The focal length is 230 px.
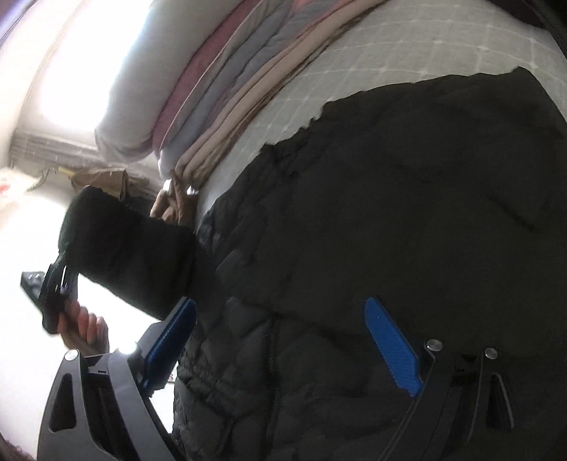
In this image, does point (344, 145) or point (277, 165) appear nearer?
point (344, 145)

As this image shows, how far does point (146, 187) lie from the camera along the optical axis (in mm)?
1941

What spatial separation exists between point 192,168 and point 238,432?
0.736 m

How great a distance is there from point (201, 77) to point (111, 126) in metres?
0.301

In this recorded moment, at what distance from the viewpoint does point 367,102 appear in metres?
0.193

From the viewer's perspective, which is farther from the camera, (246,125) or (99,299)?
(99,299)

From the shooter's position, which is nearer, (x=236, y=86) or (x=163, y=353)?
(x=163, y=353)

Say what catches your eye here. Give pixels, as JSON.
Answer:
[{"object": "jacket", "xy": [408, 212]}, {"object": "grey bed", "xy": [382, 66]}]

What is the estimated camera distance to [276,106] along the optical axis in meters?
0.524

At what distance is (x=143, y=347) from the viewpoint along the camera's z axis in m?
0.070

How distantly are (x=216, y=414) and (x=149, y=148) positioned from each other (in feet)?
2.448

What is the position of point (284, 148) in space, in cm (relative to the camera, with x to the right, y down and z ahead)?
(0.1, -11.4, 29.9)

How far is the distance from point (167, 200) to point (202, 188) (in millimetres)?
130

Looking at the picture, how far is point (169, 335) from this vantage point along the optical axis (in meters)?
0.081

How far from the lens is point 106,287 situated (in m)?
0.342

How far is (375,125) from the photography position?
0.590ft

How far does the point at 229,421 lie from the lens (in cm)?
20.9

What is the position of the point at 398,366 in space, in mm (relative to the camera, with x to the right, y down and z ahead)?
(47, 54, 70)
